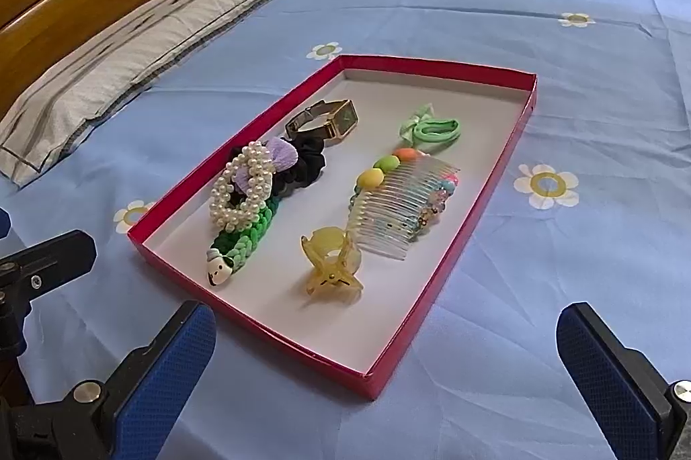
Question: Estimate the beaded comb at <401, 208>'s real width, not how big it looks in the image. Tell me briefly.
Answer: Maybe 5.7 cm.

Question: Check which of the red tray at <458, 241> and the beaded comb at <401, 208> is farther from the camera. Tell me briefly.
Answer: Farther: the beaded comb

